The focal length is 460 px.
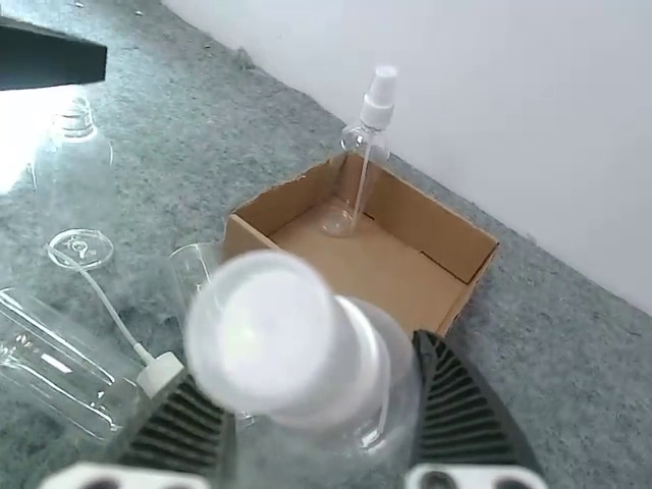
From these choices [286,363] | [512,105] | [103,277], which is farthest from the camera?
[512,105]

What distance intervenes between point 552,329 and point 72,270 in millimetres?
382

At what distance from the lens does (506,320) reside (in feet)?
1.301

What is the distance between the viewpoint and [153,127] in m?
0.440

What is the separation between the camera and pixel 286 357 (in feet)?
0.215

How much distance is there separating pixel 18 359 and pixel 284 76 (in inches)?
17.59

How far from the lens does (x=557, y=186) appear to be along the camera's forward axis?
46.0 cm

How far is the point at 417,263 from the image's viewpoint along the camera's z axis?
41.0 cm

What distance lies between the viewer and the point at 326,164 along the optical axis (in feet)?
1.299

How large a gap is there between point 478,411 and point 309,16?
1.748ft

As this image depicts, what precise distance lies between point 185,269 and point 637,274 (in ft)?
1.386

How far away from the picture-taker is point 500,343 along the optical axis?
37.4 cm

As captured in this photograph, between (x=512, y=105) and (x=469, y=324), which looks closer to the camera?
(x=469, y=324)

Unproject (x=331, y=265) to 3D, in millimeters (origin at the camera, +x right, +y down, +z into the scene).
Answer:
(-4, 16, 378)

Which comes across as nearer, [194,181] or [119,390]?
[119,390]

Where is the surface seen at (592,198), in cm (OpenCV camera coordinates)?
(24.8, -4.6, 44.5)

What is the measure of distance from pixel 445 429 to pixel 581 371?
34.6 cm

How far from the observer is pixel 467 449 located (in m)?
0.085

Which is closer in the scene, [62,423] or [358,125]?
[62,423]

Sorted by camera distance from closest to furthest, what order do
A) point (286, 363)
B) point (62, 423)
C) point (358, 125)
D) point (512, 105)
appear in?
point (286, 363) → point (62, 423) → point (358, 125) → point (512, 105)

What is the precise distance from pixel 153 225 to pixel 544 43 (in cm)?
36.9

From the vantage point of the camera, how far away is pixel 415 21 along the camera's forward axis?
0.466m

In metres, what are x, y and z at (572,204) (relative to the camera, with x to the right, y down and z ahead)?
(0.235, -0.041, 0.459)
